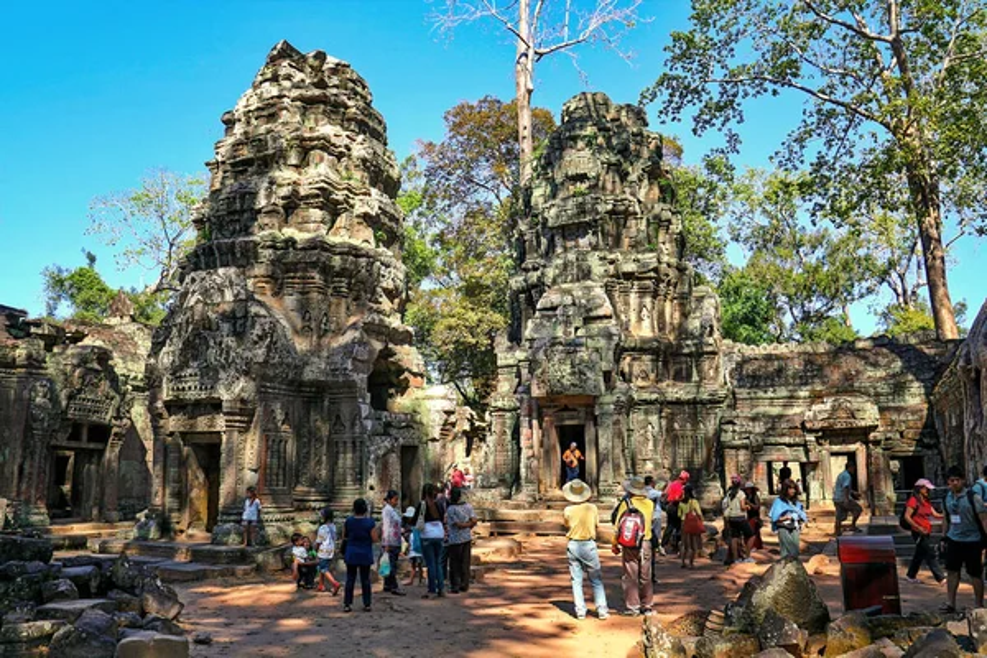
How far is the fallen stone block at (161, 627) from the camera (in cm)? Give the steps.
Edge pixels: (143, 620), (185, 632)
Actual span: about 39.2 cm
Span in pixels = sqrt((185 - 143)^2 + (632 - 620)^2) = 44 px
Focal length: about 810 px
Depth = focal length * actual span / span in pixels = 810 * 39.2 / 44 = 721.6 cm
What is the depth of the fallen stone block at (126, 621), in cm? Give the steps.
Edge pixels: (115, 619), (142, 619)
Actual span: about 24.1 cm
Span in pixels = 142 - 115 = 27 px
Depth = focal length * actual span / span in pixels = 810 * 24.1 / 27 = 723.0 cm
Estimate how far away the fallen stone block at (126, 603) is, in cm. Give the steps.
Edge pixels: (107, 595), (140, 608)
Actual span: about 36.0 cm
Span in pixels = sqrt((140 - 107)^2 + (608 - 595)^2) = 35 px
Depth = focal length * actual span / span in pixels = 810 * 36.0 / 35 = 833.1 cm
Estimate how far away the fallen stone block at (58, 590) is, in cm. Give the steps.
Edge pixels: (41, 594), (78, 590)
Actual span: about 36.3 cm
Span in pixels = sqrt((78 - 41)^2 + (594 - 590)^2) = 37 px
Depth = focal length * actual span / span in pixels = 810 * 36.3 / 37 = 794.7 cm
